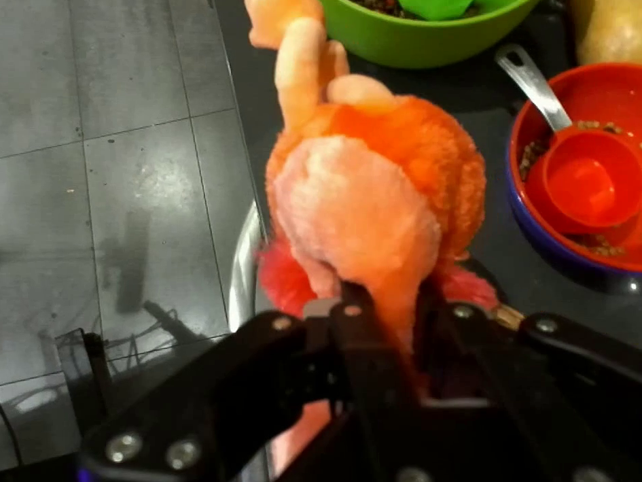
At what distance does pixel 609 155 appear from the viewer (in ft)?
1.16

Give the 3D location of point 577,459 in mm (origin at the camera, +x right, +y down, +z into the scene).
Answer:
(37, 32, 75)

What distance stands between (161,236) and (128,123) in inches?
14.16

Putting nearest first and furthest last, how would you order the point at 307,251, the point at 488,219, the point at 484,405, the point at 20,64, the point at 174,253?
the point at 484,405 → the point at 307,251 → the point at 488,219 → the point at 174,253 → the point at 20,64

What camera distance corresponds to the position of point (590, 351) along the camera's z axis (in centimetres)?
11.4

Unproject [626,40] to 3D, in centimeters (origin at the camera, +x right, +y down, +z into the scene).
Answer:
(21.3, -14.0, 36.1)

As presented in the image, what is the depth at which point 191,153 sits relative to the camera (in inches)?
53.92

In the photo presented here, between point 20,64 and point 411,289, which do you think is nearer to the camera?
point 411,289

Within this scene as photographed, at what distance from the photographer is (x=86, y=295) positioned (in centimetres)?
122.5

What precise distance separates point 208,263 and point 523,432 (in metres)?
1.24

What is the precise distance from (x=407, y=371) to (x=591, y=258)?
0.887 ft

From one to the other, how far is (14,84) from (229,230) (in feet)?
2.54

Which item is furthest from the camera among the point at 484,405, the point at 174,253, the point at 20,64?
the point at 20,64

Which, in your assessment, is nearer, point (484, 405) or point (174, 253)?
point (484, 405)

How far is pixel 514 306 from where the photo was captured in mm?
355

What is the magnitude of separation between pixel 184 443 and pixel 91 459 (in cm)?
1.5

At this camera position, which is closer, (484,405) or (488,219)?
(484,405)

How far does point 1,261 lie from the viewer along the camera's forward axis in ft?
4.06

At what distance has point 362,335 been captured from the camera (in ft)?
0.38

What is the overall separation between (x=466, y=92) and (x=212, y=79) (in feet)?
3.90

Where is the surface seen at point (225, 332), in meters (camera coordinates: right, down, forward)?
(-0.239, 0.228, 1.226)

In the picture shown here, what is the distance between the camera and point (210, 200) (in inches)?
52.41

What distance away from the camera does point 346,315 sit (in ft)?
0.42
